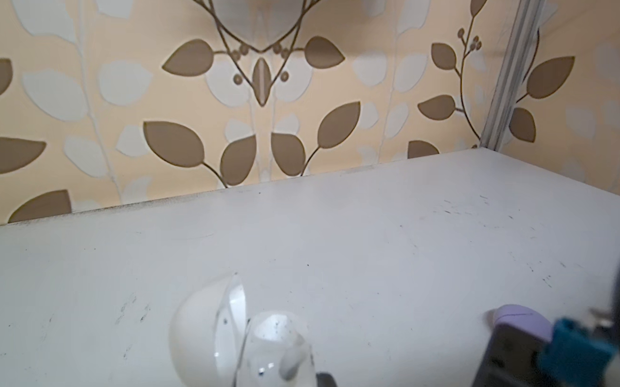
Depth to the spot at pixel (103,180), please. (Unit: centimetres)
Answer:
52.4 centimetres.
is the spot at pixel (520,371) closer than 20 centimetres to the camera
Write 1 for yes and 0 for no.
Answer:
1
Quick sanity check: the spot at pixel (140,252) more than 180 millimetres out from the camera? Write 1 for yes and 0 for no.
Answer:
1
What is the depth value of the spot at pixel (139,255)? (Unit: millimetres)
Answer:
404 millimetres.
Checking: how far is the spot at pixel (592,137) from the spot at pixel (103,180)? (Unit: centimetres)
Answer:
94.9 centimetres.
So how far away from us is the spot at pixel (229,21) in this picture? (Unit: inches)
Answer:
20.6 inches.
